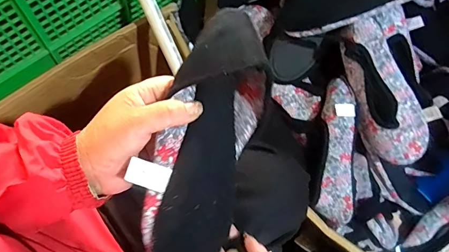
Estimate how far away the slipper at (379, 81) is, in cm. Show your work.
Edge pixels: (368, 16), (400, 166)
Physical span across the view ≈ 25.6 cm
Span in the image = √((400 − 368)² + (166 − 16)²) = 153 px
Focal length ≈ 360 px
Depth = focal length × physical span / span in the image = 360 × 25.6 / 153 = 60.2 cm
